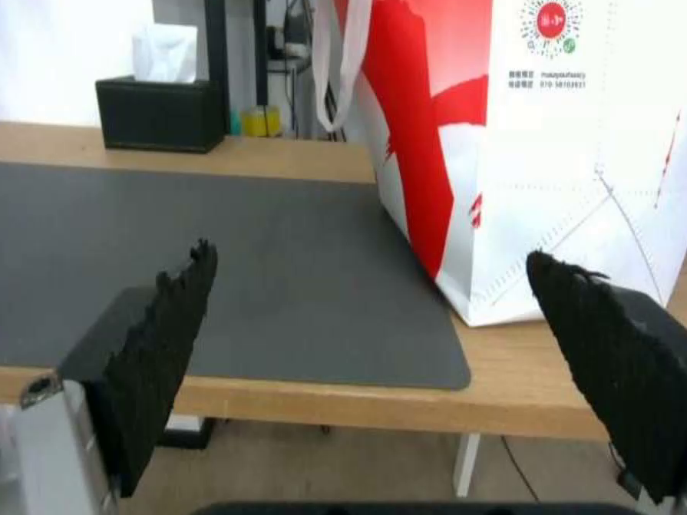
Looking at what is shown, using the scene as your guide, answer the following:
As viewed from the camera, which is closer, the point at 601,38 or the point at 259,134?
the point at 601,38

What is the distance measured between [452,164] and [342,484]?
108.3 cm

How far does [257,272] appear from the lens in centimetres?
40.1

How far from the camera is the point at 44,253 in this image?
1.330 ft

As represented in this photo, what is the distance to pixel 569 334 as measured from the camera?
0.106 metres

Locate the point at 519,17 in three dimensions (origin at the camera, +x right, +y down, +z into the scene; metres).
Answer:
(0.122, -0.125, 0.254)

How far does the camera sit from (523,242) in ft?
1.002

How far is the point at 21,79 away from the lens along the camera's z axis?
0.835 m

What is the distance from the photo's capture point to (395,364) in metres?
0.296

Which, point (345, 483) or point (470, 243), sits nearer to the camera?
point (470, 243)

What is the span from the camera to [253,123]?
1.090m

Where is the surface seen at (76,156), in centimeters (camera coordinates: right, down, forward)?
(-48.6, -13.9, 66.3)

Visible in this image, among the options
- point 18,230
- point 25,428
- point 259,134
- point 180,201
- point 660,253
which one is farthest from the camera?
point 259,134

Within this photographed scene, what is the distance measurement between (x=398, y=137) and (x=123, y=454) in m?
0.293

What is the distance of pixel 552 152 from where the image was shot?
28.3cm

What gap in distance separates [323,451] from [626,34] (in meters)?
1.216

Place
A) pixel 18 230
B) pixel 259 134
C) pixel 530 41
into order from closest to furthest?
pixel 530 41 < pixel 18 230 < pixel 259 134

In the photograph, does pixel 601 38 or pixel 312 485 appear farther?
pixel 312 485

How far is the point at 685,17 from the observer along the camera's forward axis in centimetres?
26.3

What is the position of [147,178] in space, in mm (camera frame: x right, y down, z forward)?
(-316, -96, 593)

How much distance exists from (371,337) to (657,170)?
25.1 centimetres

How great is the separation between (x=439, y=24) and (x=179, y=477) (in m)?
1.249

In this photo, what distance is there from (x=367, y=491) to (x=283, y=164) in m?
0.861
